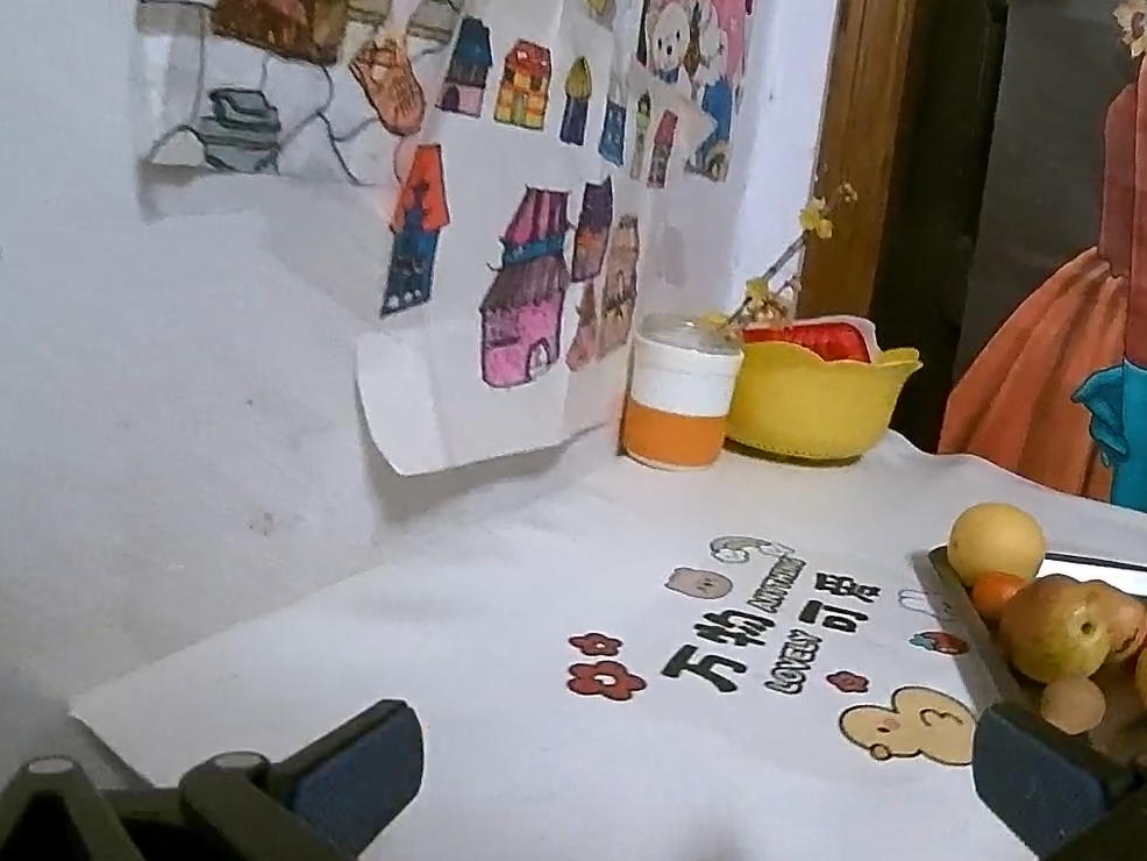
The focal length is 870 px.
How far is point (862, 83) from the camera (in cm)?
81.9
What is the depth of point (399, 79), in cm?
33.2
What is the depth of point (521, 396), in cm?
49.3
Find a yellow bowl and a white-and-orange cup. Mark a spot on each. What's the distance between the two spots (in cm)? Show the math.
Yellow bowl: pixel (825, 404), depth ≈ 70.5 cm
White-and-orange cup: pixel (682, 404), depth ≈ 64.8 cm
Offset in the image plane ≈ 11.7 cm
Depth offset = 70.5 − 64.8 = 5.7 cm
Distance = √(offset in the image plane² + depth offset²) = √(11.7² + 5.7²) = 13.0 cm
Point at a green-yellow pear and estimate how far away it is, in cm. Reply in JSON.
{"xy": [1054, 627], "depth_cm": 36.6}
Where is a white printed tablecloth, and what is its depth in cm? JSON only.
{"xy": [575, 718], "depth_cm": 30.6}
